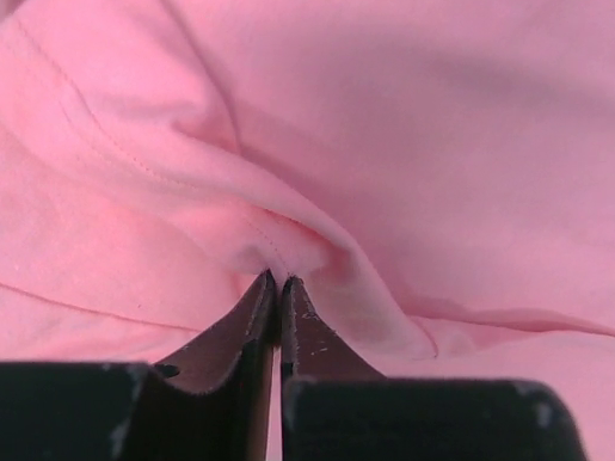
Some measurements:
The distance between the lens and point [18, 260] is 15.9 cm.
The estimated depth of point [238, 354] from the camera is 8.5 cm.
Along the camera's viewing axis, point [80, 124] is 13.5 cm out.
